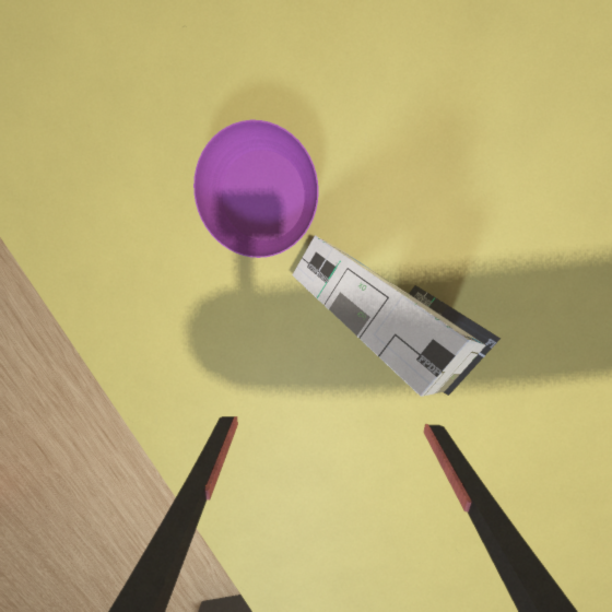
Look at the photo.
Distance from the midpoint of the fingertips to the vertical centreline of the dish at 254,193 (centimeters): 13.1 cm
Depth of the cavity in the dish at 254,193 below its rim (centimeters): 2.6 cm
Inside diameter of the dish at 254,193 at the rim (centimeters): 10.6 cm
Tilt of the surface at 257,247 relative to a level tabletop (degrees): 59°
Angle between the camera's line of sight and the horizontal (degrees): 73°
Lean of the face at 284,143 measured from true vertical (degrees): 29°
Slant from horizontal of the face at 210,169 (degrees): 62°
